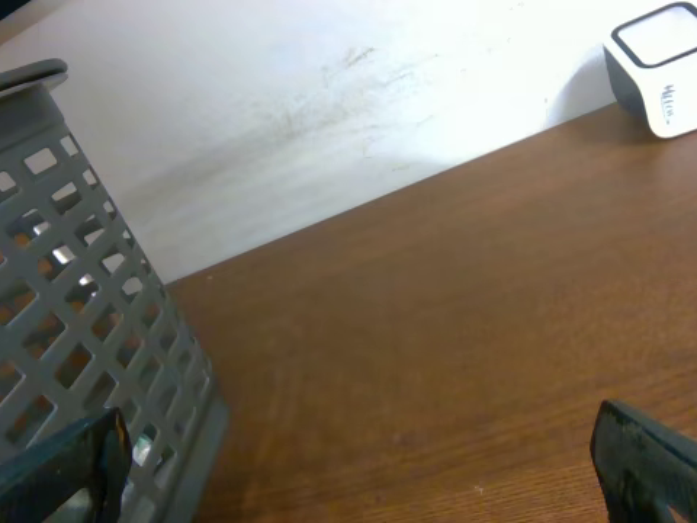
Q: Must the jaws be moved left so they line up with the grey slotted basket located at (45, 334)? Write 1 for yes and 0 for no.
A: 1
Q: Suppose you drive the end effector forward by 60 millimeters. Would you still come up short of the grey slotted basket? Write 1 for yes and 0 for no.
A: 1
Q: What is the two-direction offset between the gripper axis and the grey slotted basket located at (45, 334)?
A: left: 188 millimeters, down: 87 millimeters
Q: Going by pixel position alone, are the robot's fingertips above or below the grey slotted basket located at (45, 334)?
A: below
